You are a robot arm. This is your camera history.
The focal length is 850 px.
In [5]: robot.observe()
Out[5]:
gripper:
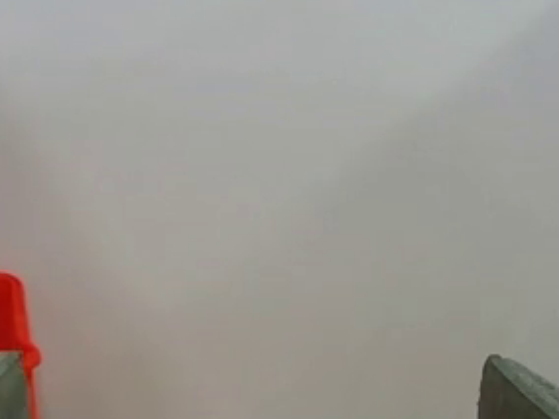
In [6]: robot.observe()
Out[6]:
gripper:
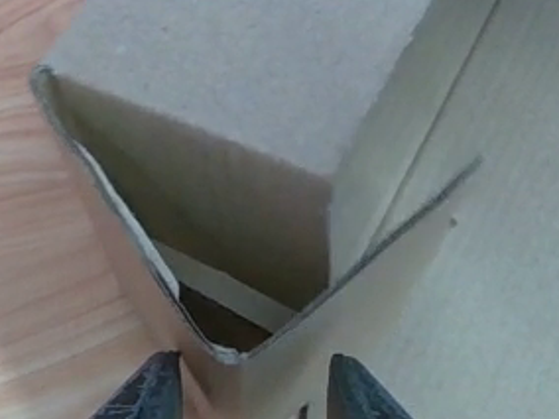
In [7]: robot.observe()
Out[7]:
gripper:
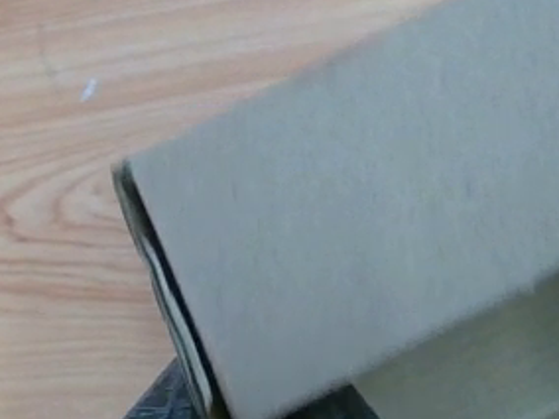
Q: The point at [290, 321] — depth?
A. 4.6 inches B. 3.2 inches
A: A
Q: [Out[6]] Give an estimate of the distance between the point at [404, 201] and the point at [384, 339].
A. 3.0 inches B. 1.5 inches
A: B
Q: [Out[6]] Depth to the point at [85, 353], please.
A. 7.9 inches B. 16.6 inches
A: A
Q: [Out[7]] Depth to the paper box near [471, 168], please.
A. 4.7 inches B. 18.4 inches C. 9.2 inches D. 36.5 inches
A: A
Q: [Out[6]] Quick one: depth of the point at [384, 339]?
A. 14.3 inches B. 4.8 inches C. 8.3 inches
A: C
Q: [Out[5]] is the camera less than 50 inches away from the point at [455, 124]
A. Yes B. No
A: A
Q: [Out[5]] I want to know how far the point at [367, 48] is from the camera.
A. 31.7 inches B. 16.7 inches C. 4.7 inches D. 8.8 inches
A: A
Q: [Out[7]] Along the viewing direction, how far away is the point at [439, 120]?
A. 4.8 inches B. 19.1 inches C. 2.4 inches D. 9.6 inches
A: A
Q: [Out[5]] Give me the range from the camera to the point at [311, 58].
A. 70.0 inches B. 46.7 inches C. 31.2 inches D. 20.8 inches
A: C
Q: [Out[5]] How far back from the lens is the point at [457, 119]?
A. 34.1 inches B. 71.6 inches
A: A
